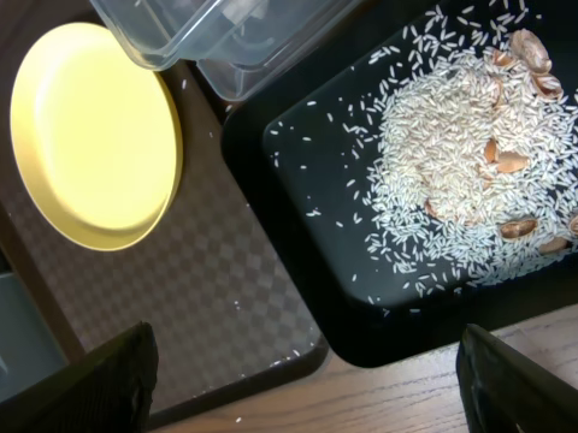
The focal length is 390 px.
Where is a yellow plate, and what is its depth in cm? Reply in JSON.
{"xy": [95, 122], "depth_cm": 33.6}
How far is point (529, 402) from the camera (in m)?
0.069
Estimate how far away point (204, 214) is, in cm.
31.7
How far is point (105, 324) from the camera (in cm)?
38.9
